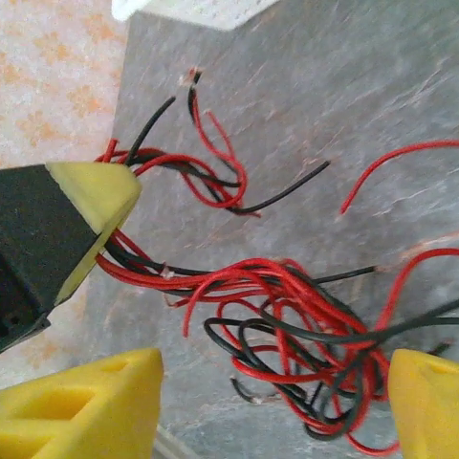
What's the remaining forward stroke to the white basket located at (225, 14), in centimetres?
31.7 centimetres.
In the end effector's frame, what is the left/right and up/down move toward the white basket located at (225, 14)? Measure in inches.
Left: 1.8 inches; up: 3.8 inches.
